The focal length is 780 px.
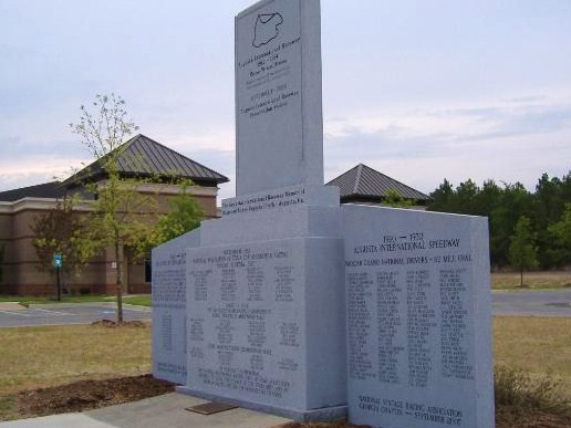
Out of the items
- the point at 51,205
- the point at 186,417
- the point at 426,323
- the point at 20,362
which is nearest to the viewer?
the point at 426,323

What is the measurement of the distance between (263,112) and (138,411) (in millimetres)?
3689

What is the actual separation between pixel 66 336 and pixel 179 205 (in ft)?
85.1

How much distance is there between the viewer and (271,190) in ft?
28.7

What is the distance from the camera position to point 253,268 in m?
8.63

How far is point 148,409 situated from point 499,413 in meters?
3.90

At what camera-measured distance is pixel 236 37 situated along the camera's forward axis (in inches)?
380

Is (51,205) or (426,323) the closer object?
(426,323)

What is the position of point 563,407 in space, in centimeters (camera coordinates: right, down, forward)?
(293, 204, 808)

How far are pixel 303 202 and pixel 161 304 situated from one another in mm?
4091

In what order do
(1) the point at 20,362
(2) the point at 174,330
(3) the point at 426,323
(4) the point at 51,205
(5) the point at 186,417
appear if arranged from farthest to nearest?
(4) the point at 51,205
(1) the point at 20,362
(2) the point at 174,330
(5) the point at 186,417
(3) the point at 426,323

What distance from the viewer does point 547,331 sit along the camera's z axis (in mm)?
17708

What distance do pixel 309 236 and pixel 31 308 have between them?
110ft

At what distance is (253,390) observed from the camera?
8492mm

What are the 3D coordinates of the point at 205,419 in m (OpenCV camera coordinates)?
(-0.84, 2.15, 8.13)

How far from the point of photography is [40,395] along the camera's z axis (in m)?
10.5

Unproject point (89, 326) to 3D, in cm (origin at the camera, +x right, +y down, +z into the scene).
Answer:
(-594, 342, 2364)

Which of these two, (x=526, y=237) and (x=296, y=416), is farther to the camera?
(x=526, y=237)

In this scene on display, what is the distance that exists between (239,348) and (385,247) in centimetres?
241

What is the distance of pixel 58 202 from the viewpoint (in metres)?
49.9

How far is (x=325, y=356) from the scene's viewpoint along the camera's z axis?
7793mm

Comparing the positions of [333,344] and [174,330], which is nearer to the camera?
[333,344]

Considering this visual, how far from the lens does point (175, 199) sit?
46964mm
